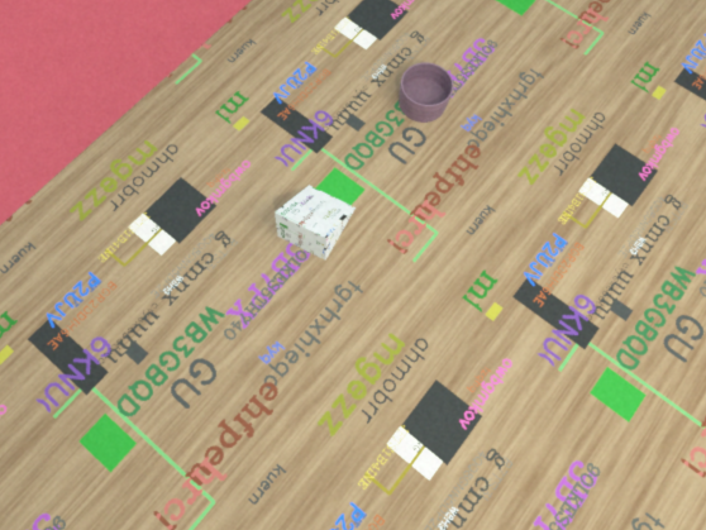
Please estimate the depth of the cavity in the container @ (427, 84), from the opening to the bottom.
1.9 centimeters

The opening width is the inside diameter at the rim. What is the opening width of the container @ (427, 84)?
3.9 centimeters

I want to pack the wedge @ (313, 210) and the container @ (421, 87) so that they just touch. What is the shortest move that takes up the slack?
9.2 centimeters

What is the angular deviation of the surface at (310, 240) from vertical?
0°

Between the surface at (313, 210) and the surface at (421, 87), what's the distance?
14.9 centimeters

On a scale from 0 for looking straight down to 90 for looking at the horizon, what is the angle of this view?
20°

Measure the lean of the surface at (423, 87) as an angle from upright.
90°

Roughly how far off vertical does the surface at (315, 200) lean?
49°

